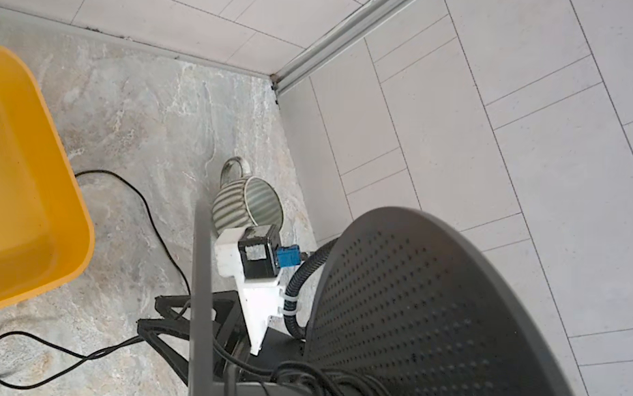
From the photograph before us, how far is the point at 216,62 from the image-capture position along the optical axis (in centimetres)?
84.7

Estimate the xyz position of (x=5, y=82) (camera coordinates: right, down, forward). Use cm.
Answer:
(-33.2, -11.9, 43.5)

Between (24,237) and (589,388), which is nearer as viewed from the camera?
(24,237)

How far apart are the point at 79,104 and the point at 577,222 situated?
0.700m

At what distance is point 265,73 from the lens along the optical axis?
0.957 metres

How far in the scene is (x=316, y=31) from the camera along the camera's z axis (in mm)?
894

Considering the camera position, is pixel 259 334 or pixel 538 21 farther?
pixel 538 21

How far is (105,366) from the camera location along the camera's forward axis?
18.00 inches

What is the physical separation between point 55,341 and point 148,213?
0.672 ft

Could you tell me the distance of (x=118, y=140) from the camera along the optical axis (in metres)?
0.575

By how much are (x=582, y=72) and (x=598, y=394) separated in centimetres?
41.4

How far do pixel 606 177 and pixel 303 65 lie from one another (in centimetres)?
50.5

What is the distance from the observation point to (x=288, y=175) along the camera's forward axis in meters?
0.876

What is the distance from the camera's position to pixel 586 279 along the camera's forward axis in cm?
75.3

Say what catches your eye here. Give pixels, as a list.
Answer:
- empty yellow tub (12,295)

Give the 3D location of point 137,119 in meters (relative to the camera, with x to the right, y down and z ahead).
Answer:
(-0.254, -0.104, 0.616)

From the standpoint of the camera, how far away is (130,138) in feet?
1.953

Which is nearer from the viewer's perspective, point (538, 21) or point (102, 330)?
point (102, 330)
